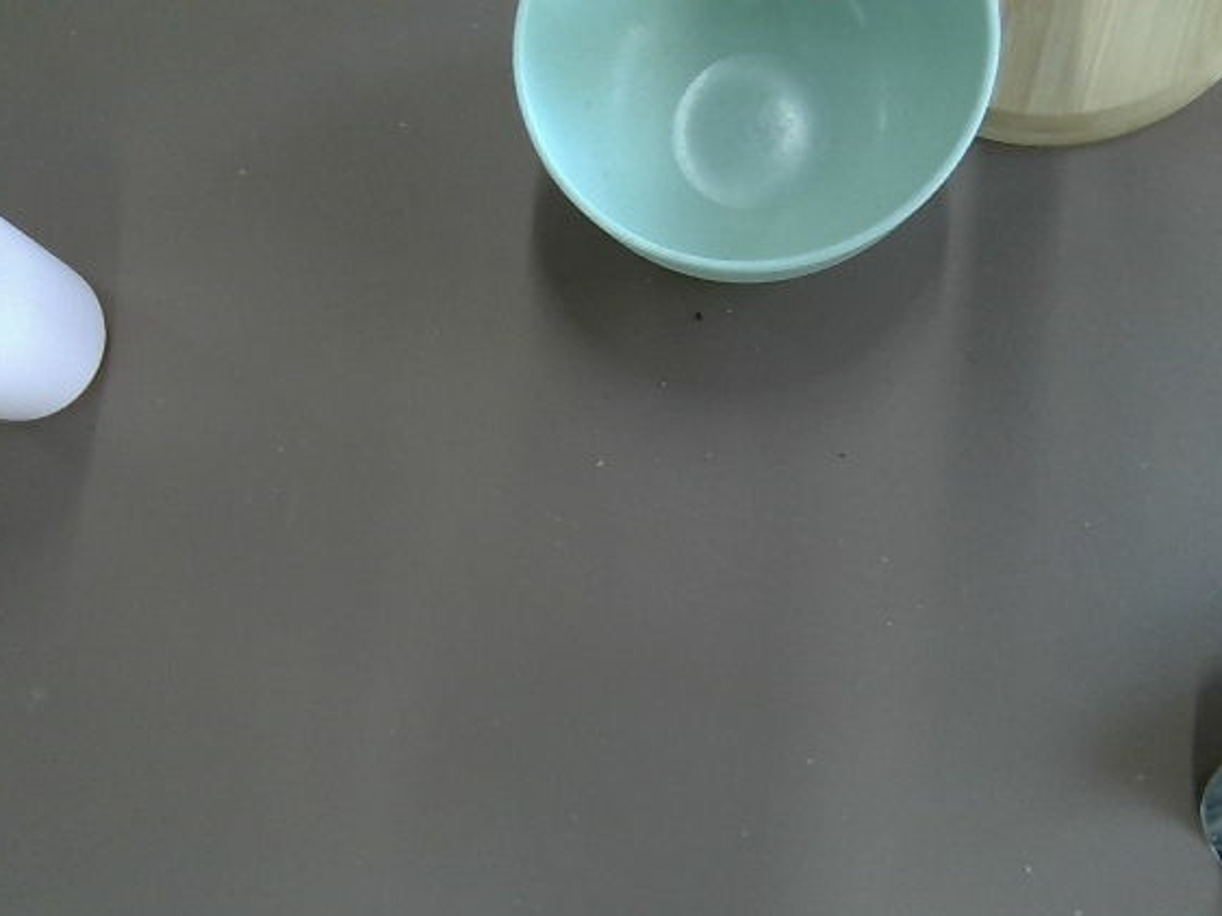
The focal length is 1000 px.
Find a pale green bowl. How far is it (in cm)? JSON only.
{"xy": [747, 140], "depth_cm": 32.8}
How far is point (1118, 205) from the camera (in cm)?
31.9
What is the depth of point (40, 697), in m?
0.342
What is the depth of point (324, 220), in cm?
34.6
